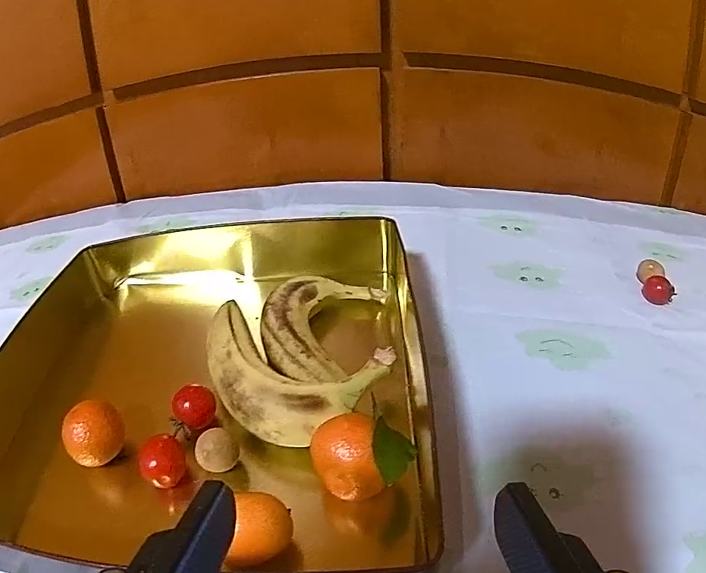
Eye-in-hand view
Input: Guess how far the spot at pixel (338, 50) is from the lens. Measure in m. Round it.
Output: about 0.50 meters
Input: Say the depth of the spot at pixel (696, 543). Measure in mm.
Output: about 172 millimeters
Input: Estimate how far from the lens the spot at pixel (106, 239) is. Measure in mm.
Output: about 494 millimeters
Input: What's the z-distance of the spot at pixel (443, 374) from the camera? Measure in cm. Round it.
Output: about 29 centimeters
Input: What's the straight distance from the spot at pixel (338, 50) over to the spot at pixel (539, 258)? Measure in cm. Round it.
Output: about 32 centimeters
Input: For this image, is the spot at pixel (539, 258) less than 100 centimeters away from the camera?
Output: yes
